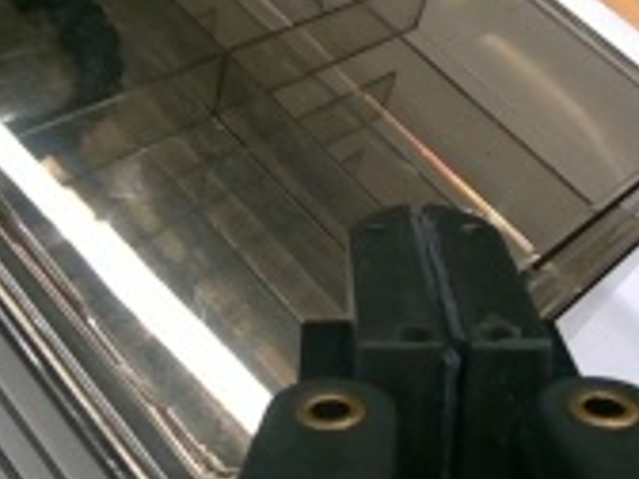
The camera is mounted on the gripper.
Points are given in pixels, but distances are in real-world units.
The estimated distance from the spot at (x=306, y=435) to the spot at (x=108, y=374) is 25mm.
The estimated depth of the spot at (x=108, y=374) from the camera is 84mm.
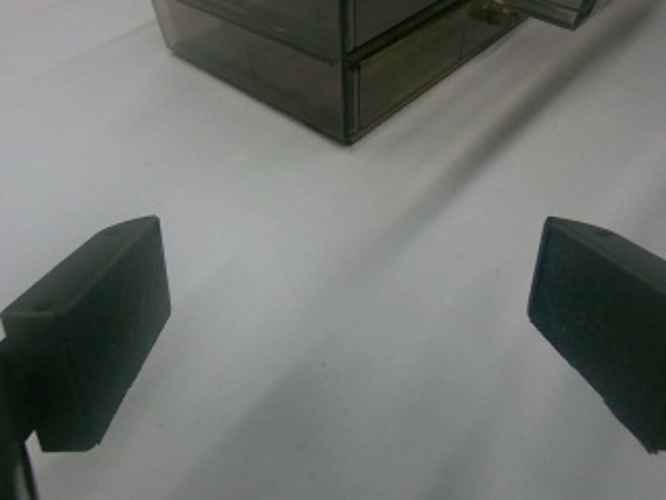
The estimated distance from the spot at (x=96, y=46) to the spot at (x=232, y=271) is 198mm.
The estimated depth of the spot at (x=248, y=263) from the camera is 146mm.
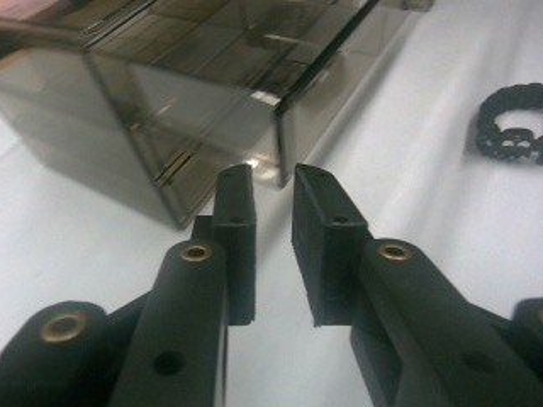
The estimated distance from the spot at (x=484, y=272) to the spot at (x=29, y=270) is 222mm.
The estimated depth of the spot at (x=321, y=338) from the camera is 149mm.
